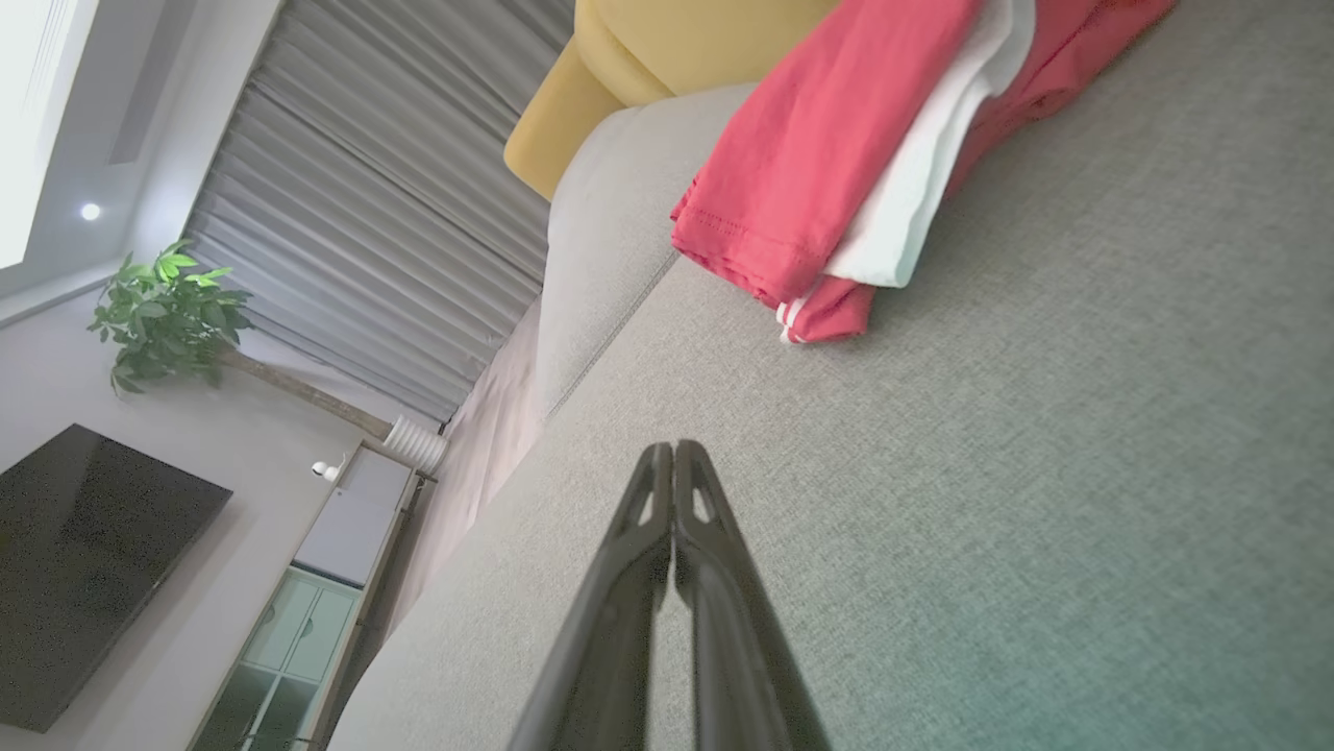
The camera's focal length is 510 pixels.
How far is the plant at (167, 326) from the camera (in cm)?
277.9
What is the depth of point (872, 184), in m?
0.178
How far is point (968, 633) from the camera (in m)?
0.128
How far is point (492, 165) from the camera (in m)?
3.340
